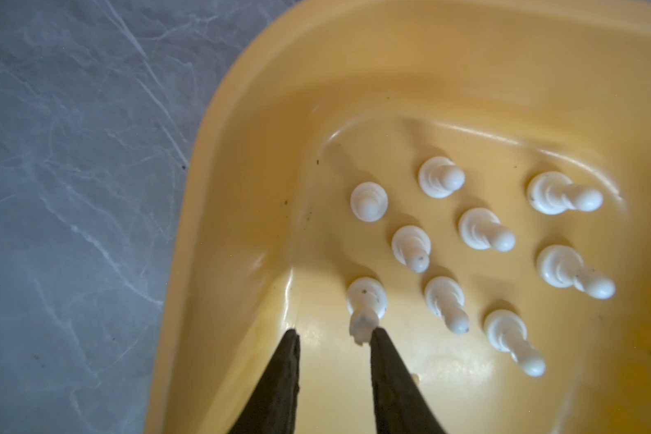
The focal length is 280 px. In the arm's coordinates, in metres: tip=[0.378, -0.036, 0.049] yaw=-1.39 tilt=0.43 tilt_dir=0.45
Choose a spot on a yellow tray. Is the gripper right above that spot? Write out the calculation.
Yellow tray: pixel (620, 111)
Going straight down, the gripper lands at: (341, 303)
Gap right in the image ≈ 0.080 m
Gap up in the image ≈ 0.072 m
Image right, in the arm's axes = (cos(yaw), sin(yaw)) = (cos(-1.39), sin(-1.39)) = (0.180, -0.984)
Image up, in the arm's axes = (-sin(yaw), cos(yaw)) = (0.984, 0.180)
Move = gap right × image right + gap up × image up = 0.080 × (0.180, -0.984) + 0.072 × (0.984, 0.180) = (0.085, -0.066) m
New position = tip + move = (0.378, -0.036) + (0.085, -0.066) = (0.463, -0.102) m
Length of the move = √(0.085² + (-0.066)²) = 0.108 m
Lined up (within 0.02 m)? 0.108 ≥ 0.02, so no
